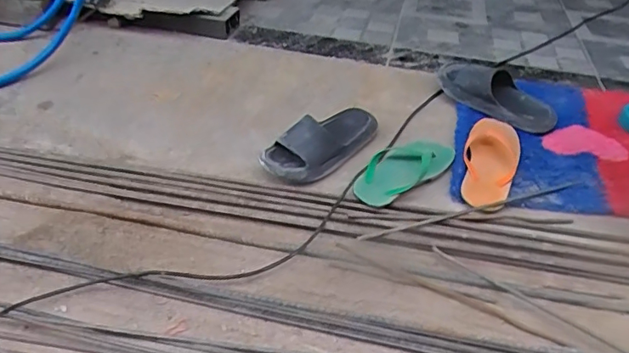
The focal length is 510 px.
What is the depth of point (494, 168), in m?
0.930
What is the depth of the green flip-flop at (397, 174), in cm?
94.0
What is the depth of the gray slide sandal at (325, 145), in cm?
97.2
